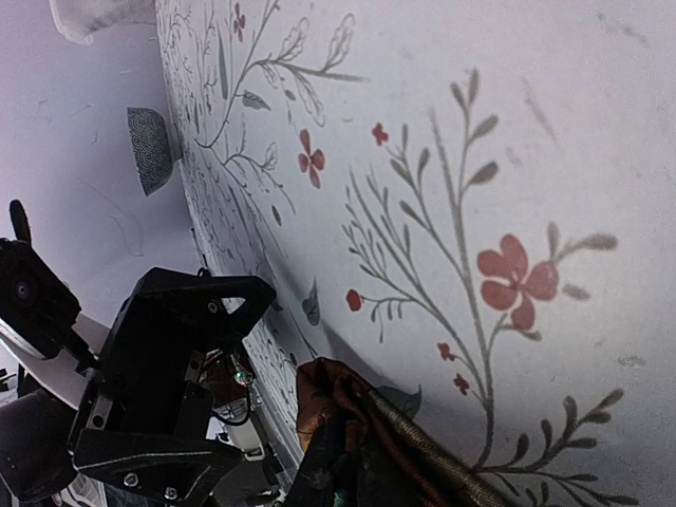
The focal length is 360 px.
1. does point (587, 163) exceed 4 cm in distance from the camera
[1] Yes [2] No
[2] No
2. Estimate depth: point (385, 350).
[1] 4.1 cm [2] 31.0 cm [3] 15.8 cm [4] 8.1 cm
[4] 8.1 cm
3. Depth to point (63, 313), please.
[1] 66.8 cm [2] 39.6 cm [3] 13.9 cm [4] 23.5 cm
[3] 13.9 cm
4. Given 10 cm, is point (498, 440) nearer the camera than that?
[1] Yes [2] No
[1] Yes
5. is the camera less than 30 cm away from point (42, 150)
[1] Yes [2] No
[2] No
